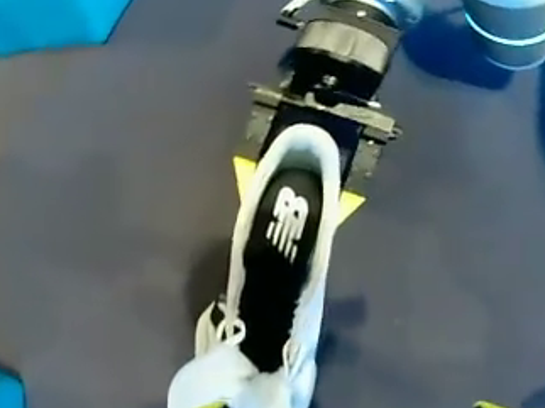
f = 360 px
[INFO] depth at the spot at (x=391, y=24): 269 mm.
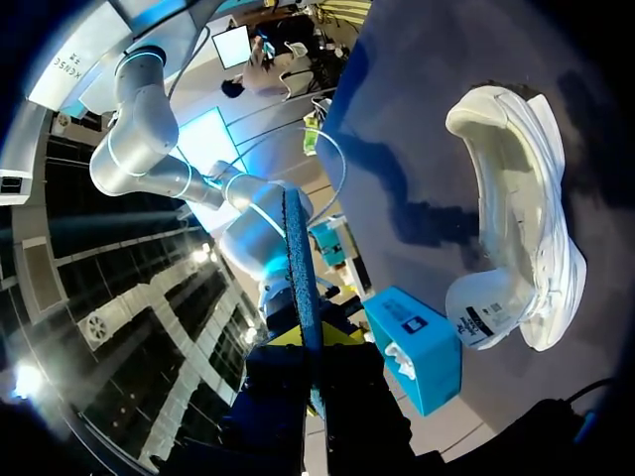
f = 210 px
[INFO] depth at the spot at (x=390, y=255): 647 mm.
